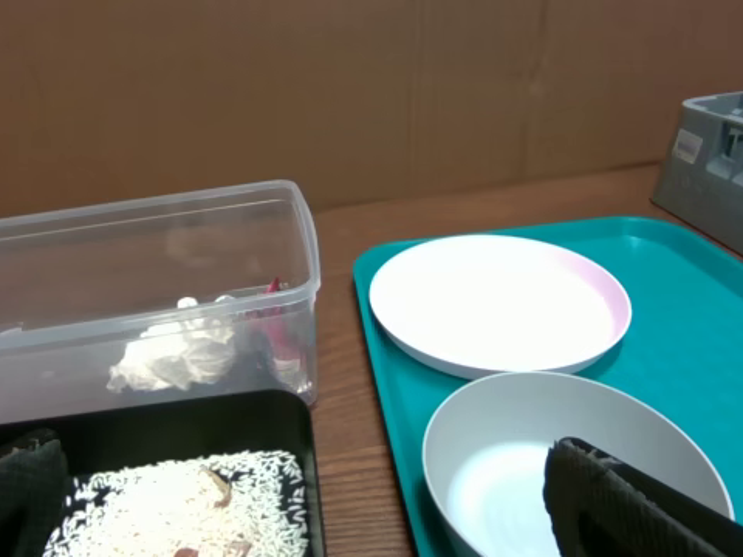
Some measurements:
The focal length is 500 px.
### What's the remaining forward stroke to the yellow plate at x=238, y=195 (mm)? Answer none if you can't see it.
none

### Locate any tub and estimate the distance from the camera (mm). Answer none if you can't see it.
x=92, y=279, 442 millimeters

